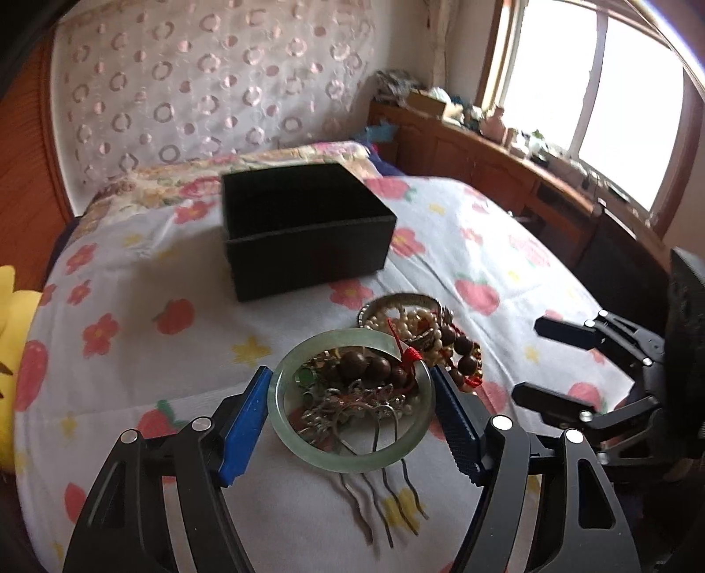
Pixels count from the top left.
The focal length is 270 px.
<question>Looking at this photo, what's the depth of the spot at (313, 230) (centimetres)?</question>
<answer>17.1</answer>
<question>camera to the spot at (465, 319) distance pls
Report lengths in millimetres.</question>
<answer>215</answer>
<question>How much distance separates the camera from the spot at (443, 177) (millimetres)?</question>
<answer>1491</answer>
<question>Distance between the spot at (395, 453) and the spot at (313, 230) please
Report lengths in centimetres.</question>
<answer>13.8</answer>
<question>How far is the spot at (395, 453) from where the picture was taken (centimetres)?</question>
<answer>8.5</answer>
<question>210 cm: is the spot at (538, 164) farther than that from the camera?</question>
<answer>No</answer>
